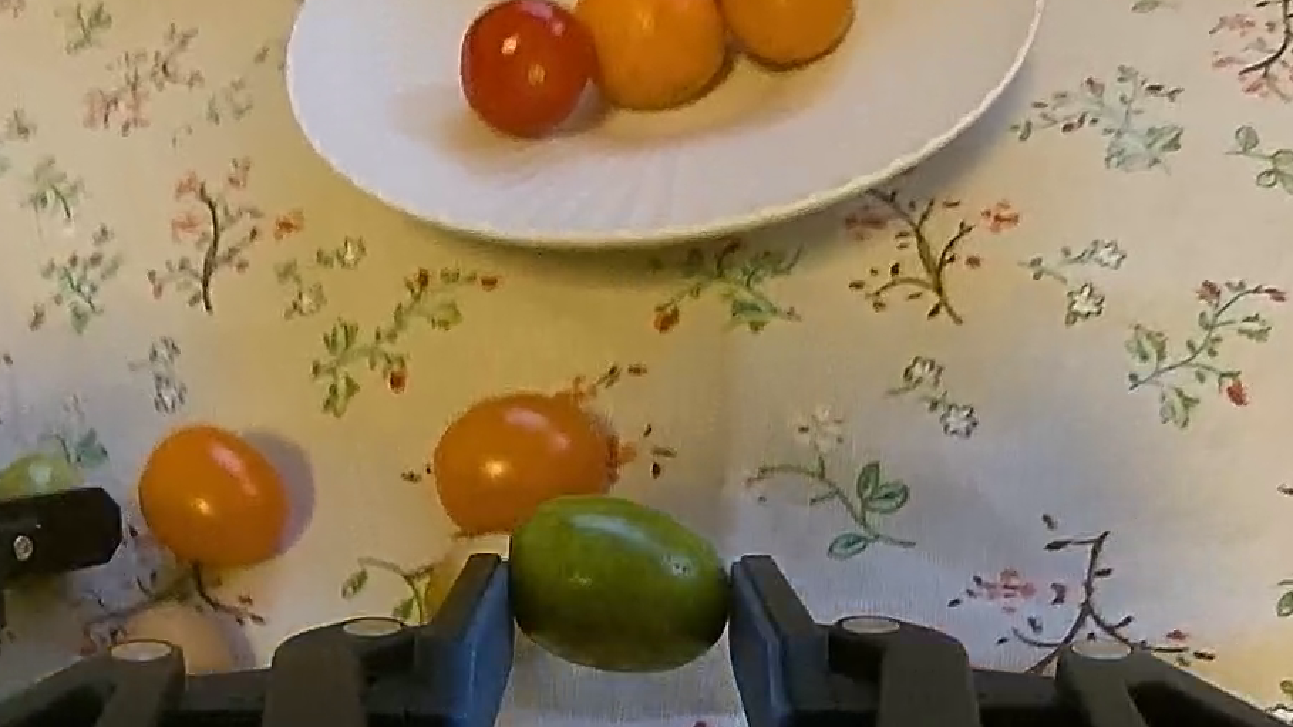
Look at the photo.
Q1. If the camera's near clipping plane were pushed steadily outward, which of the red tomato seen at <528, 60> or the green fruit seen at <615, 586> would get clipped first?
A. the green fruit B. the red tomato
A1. A

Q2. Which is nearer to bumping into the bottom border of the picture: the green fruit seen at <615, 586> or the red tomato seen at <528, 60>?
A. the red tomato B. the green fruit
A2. B

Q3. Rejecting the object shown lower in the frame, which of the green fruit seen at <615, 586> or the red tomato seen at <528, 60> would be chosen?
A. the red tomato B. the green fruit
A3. A

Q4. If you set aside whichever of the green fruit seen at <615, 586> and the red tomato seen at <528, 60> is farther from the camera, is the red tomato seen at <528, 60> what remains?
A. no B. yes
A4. A

